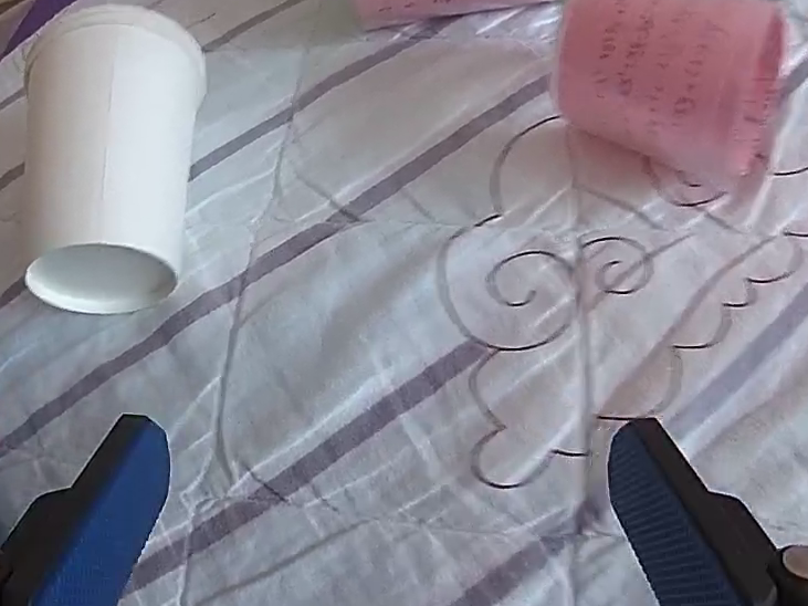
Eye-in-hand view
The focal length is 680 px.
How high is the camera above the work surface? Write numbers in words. One hundred eighty-three millimetres
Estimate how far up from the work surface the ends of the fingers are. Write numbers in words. Fifty-seven millimetres
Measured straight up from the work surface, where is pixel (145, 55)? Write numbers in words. Fifty-four millimetres
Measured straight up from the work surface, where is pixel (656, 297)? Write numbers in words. Zero millimetres
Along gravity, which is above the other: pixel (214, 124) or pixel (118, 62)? Pixel (118, 62)
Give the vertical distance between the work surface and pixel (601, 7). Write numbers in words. Fifty millimetres
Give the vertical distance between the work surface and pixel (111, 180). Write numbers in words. Forty-seven millimetres
